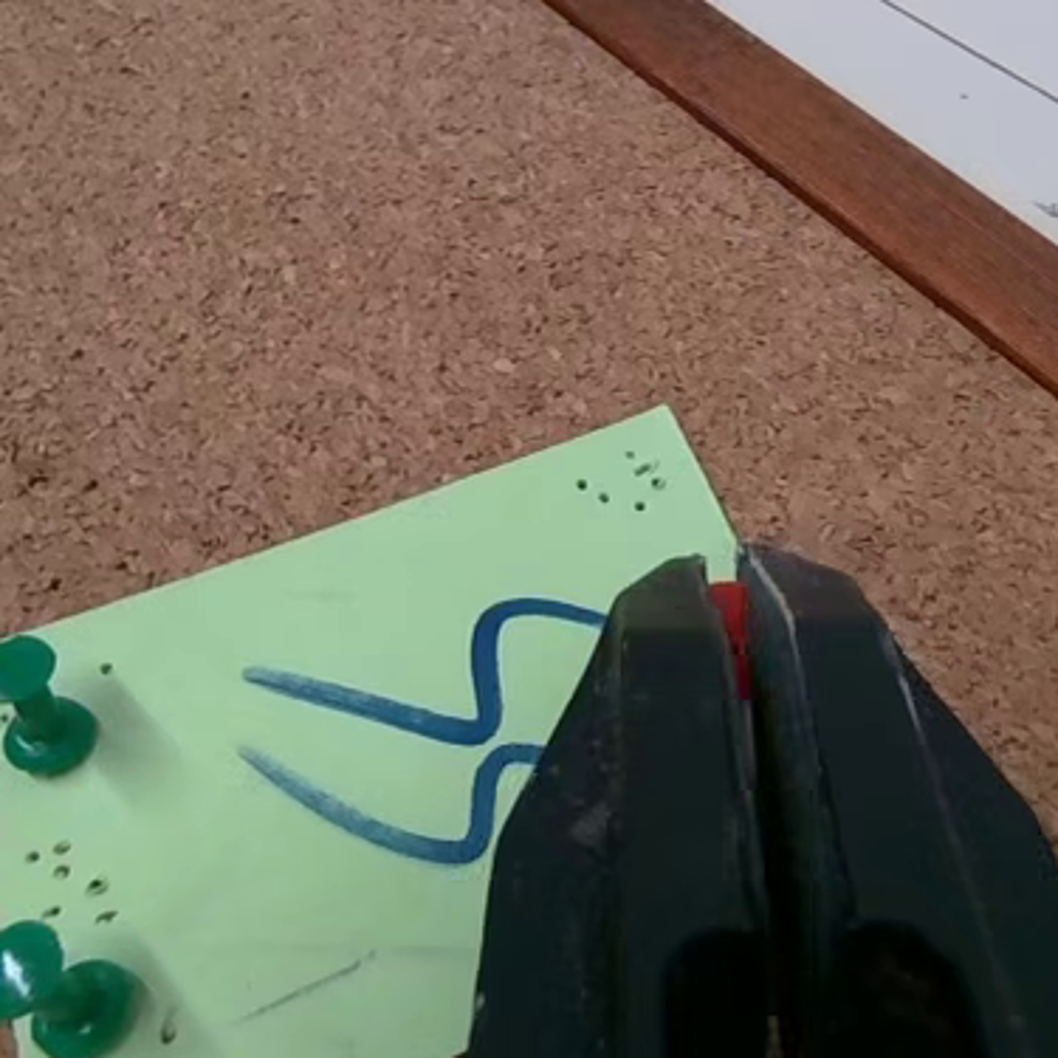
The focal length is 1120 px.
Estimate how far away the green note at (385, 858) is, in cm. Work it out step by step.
Actual size ≈ 5.1 cm
Edge pixels: (277, 548), (455, 1056)
Size in the image = √((455 - 277)² + (1056 - 548)²) = 538 px
Distance = focal length · actual size / size in the image = 1120 · 5.1 / 538 = 10.6 cm
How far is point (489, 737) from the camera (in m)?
0.104
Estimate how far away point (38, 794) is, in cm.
9.9
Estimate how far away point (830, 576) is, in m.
0.092
